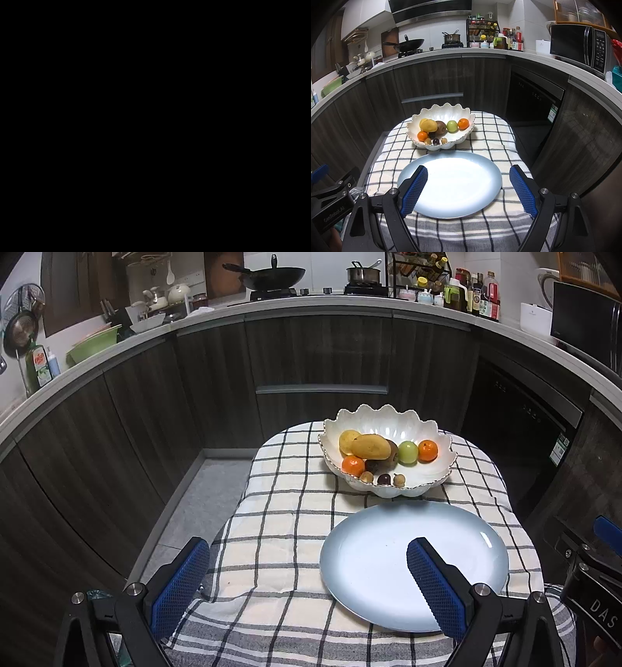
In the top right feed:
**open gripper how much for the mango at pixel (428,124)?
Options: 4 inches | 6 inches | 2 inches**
2 inches

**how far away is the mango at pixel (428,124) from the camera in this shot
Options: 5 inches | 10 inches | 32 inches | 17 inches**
17 inches

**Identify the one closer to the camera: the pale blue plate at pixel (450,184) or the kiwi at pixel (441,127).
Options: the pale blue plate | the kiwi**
the pale blue plate

